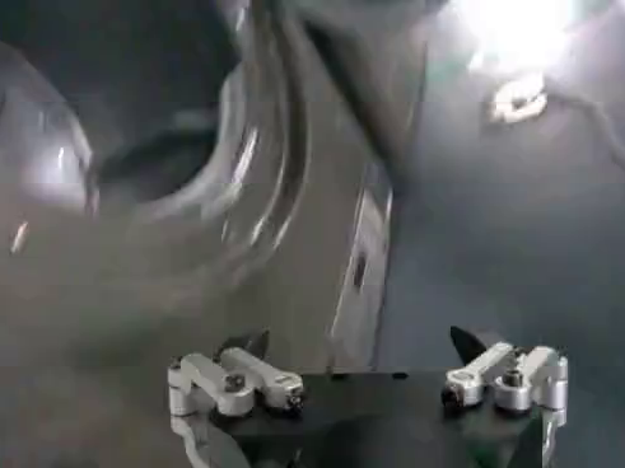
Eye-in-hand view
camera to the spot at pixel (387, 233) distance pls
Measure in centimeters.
Roughly 75.3 cm.

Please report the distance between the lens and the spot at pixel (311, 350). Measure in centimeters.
Roughly 55.6 cm.

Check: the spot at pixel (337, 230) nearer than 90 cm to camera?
Yes.

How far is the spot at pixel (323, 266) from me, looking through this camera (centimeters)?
Roughly 59.9 cm.

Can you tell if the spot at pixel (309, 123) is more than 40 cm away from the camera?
Yes.

